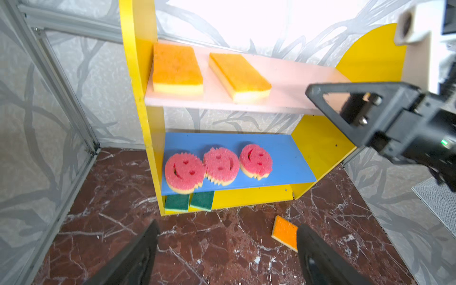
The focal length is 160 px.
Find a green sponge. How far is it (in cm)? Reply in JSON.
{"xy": [203, 198], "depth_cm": 53.0}
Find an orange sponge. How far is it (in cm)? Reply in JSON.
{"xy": [284, 230], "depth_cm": 53.8}
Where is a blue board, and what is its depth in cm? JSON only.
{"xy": [292, 171], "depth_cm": 54.1}
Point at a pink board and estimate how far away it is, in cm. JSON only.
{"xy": [290, 76], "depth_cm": 36.6}
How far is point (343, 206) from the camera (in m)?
0.68
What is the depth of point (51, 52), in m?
0.40
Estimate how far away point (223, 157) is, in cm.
46.6
